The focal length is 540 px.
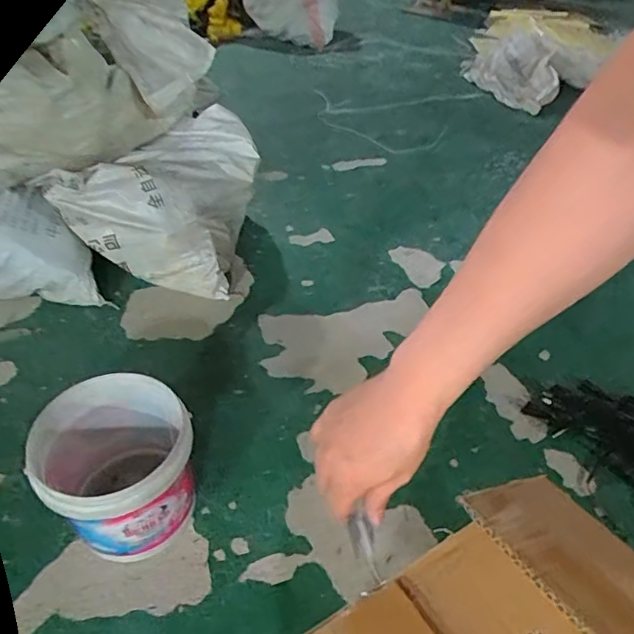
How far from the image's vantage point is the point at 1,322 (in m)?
1.139

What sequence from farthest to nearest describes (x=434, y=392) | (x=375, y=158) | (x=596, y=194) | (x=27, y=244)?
1. (x=375, y=158)
2. (x=27, y=244)
3. (x=434, y=392)
4. (x=596, y=194)

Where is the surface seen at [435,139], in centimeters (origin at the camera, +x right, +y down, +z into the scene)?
(40.0, -60.2, 182.9)

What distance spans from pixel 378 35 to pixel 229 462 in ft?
7.627

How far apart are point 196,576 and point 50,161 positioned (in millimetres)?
840

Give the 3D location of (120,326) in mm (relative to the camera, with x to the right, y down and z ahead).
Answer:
(-418, 21, 1148)

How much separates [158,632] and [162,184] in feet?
2.636

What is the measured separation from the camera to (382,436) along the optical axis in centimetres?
35.3

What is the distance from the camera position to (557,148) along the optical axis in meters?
0.302

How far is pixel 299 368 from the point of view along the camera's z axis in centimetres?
107.1

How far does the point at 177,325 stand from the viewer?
3.745 ft

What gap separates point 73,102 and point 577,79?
6.305 ft

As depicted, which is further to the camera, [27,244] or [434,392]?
[27,244]

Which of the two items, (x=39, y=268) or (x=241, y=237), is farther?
(x=241, y=237)

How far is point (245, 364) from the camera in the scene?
107.3cm

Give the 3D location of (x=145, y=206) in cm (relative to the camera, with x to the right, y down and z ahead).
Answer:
(-34.8, -22.6, 110.0)

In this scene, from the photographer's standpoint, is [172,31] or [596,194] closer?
[596,194]

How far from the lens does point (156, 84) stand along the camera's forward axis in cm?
119.5

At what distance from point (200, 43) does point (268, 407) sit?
0.849 m

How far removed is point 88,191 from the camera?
1.083m

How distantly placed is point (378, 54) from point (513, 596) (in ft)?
7.907

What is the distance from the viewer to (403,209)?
4.992ft

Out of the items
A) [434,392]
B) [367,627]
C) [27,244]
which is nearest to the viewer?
[434,392]
